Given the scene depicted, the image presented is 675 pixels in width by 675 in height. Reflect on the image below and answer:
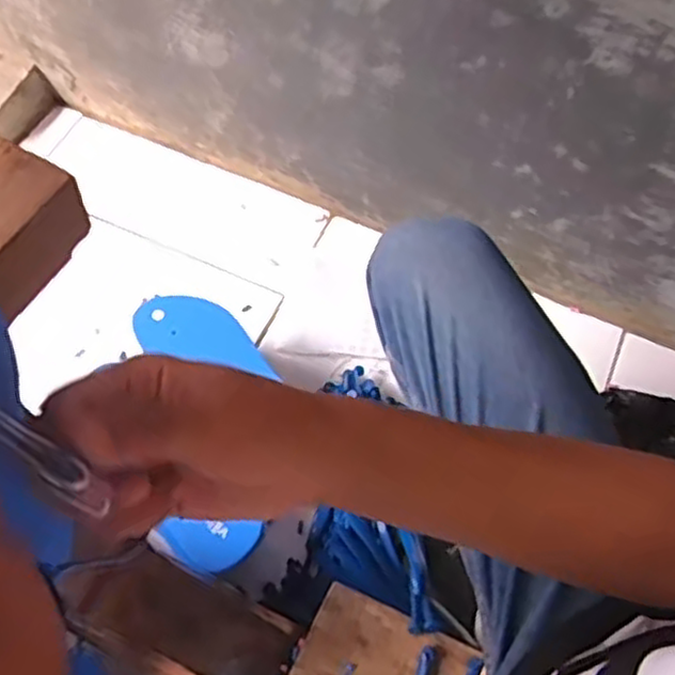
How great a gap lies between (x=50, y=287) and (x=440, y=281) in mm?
575

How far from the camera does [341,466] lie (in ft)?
1.122

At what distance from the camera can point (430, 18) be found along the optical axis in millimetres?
654

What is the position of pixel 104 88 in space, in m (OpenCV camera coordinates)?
(-0.308, -0.332, 0.992)

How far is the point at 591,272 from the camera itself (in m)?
0.849

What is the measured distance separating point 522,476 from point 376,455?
7.8 cm

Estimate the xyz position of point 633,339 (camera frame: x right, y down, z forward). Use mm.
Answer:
(354, 0, 885)

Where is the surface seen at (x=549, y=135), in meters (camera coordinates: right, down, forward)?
(0.206, -0.197, 0.708)

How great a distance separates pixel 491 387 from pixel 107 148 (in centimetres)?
71.8

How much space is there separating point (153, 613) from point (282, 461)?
31.4 cm

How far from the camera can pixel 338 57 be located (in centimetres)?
75.0

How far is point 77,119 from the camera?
1.052m

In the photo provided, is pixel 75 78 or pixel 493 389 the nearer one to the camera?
pixel 493 389

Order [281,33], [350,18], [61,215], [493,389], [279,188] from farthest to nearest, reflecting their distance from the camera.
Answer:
[279,188], [281,33], [350,18], [493,389], [61,215]

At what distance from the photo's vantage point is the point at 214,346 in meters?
0.780

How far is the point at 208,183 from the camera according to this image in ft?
3.296

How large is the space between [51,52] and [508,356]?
2.505ft

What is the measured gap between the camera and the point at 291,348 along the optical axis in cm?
89.8

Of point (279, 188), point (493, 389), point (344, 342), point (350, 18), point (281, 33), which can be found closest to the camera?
point (493, 389)

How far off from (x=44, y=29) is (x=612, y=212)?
0.721m

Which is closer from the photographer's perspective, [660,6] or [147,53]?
[660,6]

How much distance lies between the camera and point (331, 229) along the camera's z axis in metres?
0.946

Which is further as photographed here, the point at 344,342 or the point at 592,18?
the point at 344,342
